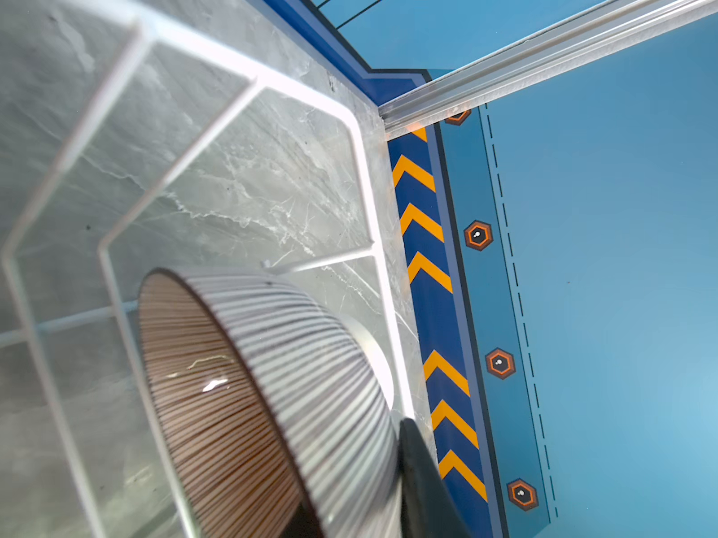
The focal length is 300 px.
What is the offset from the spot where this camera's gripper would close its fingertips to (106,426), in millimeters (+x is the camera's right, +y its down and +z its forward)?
(-111, 13, 41)

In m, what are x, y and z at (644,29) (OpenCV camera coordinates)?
(0.356, -0.279, 0.351)

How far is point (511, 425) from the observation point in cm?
47.8

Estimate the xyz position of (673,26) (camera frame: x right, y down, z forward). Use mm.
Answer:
(385, -277, 343)

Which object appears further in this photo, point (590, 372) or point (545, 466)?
point (545, 466)

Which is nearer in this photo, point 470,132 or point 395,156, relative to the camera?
point 470,132

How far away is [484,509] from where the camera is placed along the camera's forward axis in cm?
50.5

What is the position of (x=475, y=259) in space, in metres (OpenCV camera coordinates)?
(0.194, -0.015, 0.488)

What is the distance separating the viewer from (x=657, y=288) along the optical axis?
0.378m

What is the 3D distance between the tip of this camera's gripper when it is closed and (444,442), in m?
0.519

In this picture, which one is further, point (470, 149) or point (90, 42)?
point (470, 149)

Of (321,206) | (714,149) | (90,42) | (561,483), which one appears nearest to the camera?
(90,42)

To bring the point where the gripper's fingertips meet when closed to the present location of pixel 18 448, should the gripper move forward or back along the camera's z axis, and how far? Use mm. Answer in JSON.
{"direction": "forward", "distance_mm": 19}

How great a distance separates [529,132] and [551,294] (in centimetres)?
23.2

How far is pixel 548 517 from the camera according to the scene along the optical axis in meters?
0.460

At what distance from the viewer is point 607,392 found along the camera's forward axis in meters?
0.413

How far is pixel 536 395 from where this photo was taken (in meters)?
0.457

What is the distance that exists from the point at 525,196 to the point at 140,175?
1.543ft

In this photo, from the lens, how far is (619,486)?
41.4cm

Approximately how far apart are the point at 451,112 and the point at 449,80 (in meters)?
0.045

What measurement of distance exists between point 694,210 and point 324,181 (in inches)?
18.03

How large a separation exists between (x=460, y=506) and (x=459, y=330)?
0.291 meters

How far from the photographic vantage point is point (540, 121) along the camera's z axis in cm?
43.0

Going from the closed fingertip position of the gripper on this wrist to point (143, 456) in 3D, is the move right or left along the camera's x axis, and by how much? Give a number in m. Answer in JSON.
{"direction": "left", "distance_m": 0.102}

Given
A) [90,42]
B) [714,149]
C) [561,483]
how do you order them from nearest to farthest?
[90,42]
[714,149]
[561,483]

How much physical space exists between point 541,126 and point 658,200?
0.176m

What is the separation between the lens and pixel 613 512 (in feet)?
1.375
